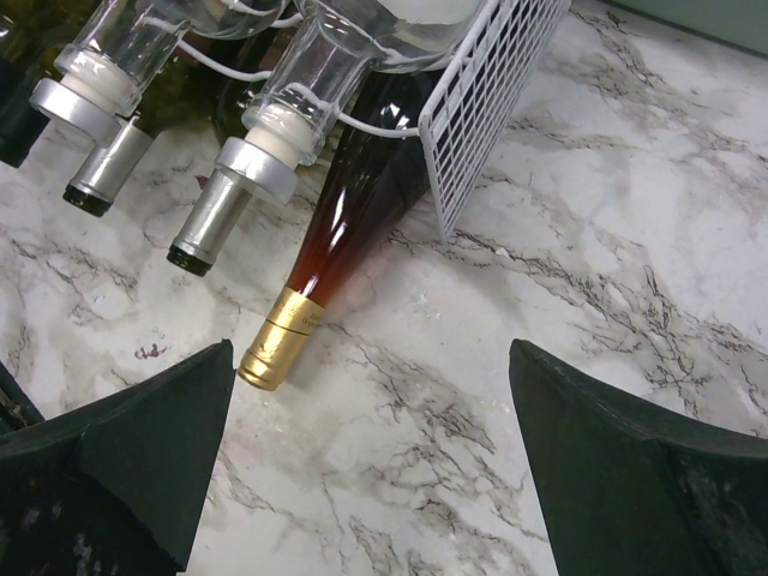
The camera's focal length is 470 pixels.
Question: If the dark bottle at 220,207 switched sides relative to the gripper, would it end up on the camera's left? Return JSON.
Answer: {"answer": "no"}

Question: Should a stitched panorama frame go on the right or left edge to reveal more space on the side of the gripper opposite the gold cap at 294,317? Return JSON.
Answer: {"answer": "right"}

Question: After a left-right mirror of this image, would the dark bottle at 220,207 sit in the left or right half? Return JSON.
Answer: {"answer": "right"}

